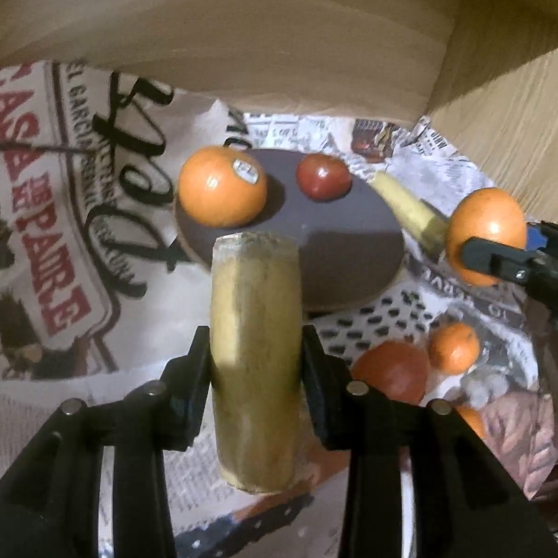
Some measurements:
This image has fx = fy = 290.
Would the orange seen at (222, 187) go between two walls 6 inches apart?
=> yes
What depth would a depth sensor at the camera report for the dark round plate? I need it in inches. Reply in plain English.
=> Approximately 9.2 inches.
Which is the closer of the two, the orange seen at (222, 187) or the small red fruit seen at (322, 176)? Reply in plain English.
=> Going with the orange.
